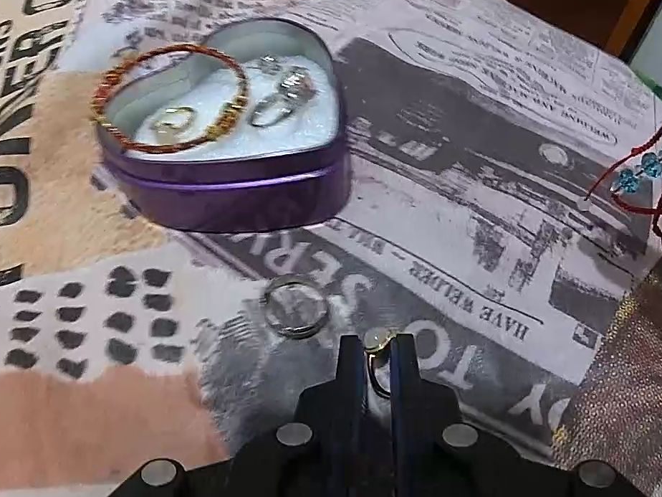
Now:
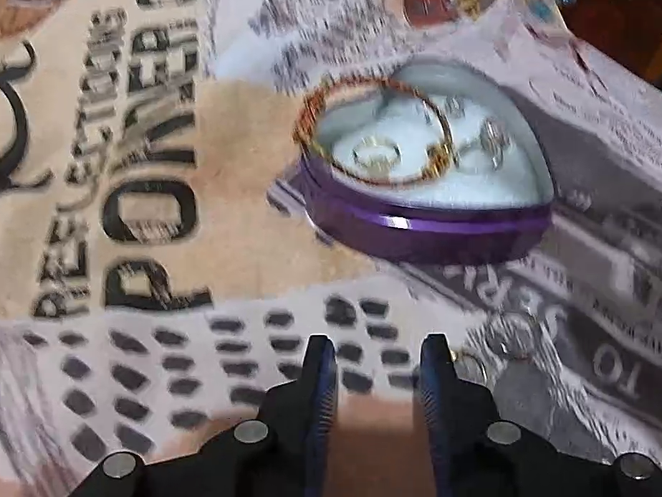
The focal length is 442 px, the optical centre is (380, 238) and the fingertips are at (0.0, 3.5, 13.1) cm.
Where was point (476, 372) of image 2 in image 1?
[242, 347]
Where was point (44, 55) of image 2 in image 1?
out of view
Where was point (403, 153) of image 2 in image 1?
[197, 117]
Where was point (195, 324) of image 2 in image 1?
[5, 296]
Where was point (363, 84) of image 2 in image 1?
[169, 53]
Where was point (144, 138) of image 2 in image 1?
out of view
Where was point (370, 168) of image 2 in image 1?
[159, 135]
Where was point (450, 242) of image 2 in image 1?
[236, 204]
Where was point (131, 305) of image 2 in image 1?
out of view
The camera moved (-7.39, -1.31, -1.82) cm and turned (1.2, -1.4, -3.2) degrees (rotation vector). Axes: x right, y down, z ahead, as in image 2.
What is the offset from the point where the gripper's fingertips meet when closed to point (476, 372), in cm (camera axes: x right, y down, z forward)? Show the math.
In image 1: (242, 347)
Lens distortion: small
Without the rotation = (242, 347) rotated by (-1.2, 1.4, 3.2) degrees = (247, 348)
Parallax in x = 247 − 476 = -229 px
Pixels from centre = 247 − 380 = -133 px
Depth = (focal length × move right − pixels from centre × move ahead) ÷ parallax = (442 × (-7.39) − (-133) × (-1.82)) ÷ (-229) = (-3266.38 − 242.06) ÷ (-229) = -3508.44 ÷ (-229) = 15.3 cm
Right of the camera ≈ 3.5 cm
Down from the camera ≈ 4.9 cm
Offset = (right, down, depth) − fingertips = (3.5, 4.9, 15.3) − (0.0, 3.5, 13.1) = (3.5, 1.4, 2.2) cm
Between the fingers? no
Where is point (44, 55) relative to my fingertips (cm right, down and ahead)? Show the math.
In image 1: out of view, so can't triangulate
Estimated depth ≈ 18.2 cm
Right of the camera ≈ -19.3 cm
Down from the camera ≈ -10.5 cm
Offset = (right, down, depth) − fingertips = (-19.3, -10.5, 18.2) − (0.0, 3.5, 13.1) = (-19.3, -14.0, 5.1) cm
Between the fingers? no
